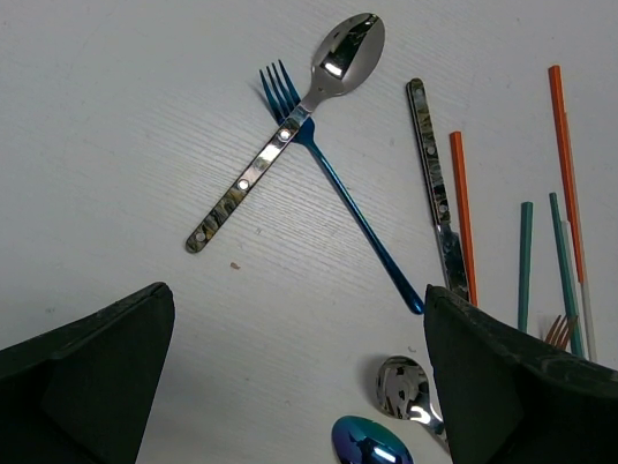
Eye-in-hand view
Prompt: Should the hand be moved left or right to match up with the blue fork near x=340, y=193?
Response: Right

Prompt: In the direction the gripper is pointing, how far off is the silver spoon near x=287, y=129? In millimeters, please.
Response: Approximately 184 mm

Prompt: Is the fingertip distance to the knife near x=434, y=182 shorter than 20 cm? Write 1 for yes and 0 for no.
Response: 0

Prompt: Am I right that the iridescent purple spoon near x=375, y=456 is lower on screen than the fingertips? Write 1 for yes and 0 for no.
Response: 1

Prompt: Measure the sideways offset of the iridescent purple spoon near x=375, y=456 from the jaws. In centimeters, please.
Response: Right 5 cm

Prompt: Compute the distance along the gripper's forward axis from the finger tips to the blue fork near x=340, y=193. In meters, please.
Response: Approximately 0.16 m

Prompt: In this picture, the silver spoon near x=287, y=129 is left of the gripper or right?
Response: Left

